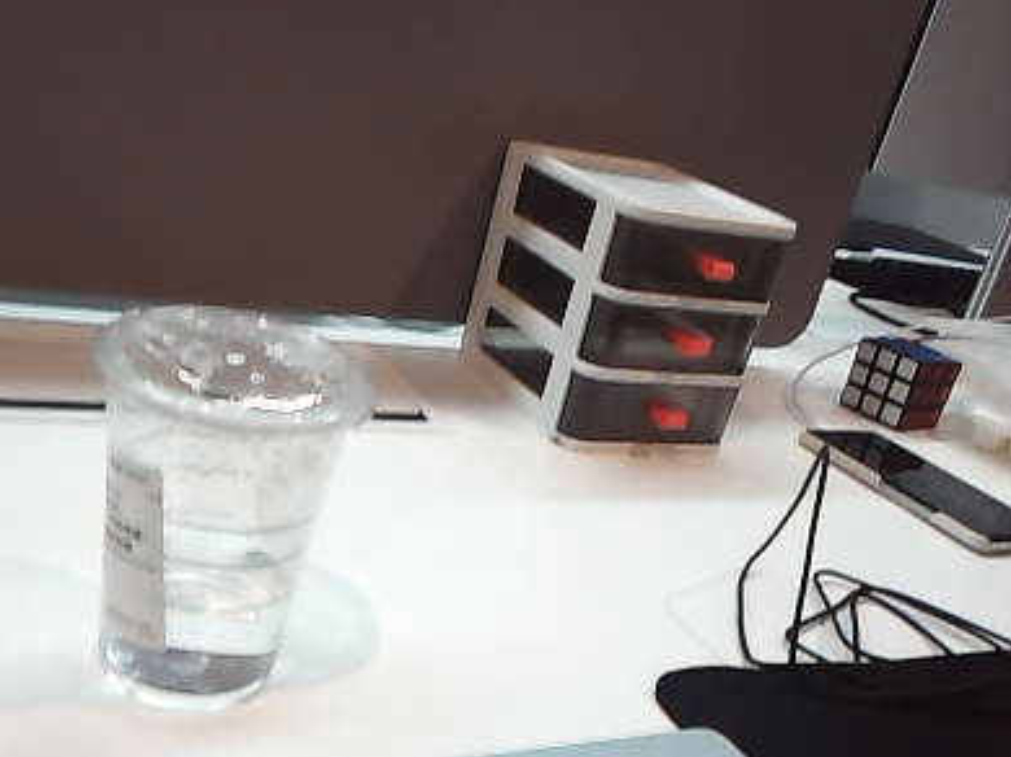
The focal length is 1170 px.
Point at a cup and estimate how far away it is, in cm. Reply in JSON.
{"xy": [237, 405], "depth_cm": 36.5}
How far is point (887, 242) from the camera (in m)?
1.833
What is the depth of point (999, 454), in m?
0.915
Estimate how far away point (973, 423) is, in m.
0.928
